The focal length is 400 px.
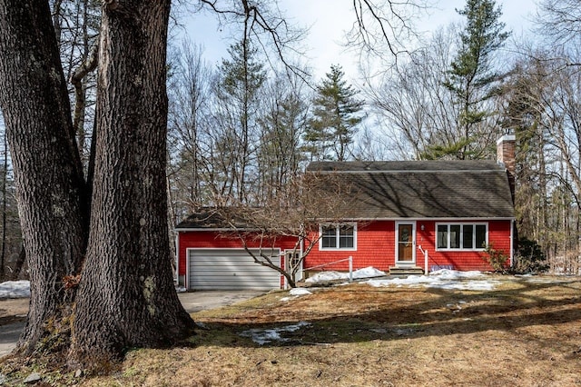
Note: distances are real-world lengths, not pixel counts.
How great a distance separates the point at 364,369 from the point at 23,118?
414 cm

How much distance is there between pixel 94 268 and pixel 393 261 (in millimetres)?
14391

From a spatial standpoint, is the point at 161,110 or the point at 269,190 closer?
the point at 161,110

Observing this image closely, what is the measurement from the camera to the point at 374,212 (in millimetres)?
16844

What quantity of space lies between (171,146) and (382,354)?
73.7ft

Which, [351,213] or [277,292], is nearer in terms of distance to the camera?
[277,292]

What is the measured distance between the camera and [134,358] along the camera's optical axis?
12.2 feet

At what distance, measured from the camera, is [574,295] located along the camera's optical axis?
8.08 metres

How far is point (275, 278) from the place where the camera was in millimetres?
17594

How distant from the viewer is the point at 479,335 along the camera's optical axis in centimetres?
506

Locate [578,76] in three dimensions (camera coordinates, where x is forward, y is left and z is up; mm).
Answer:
(20203, -14564, 5894)

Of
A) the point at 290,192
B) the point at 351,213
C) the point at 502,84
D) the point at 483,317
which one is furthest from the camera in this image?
the point at 502,84

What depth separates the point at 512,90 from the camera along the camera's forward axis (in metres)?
21.6

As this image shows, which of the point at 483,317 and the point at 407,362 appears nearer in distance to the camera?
the point at 407,362

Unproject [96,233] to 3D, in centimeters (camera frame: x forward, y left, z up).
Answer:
(394, 191, -40)

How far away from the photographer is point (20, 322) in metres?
10.2

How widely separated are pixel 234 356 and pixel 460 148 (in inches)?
923

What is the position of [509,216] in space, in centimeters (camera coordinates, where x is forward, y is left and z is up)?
(1605, -880, -93)

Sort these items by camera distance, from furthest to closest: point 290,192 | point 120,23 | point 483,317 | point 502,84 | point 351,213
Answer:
point 502,84 > point 351,213 > point 290,192 > point 483,317 > point 120,23

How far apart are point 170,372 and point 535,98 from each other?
74.7 feet

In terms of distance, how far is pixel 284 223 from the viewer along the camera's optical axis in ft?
38.2

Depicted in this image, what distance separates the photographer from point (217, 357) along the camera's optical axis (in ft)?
12.8

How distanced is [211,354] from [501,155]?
18.6 meters
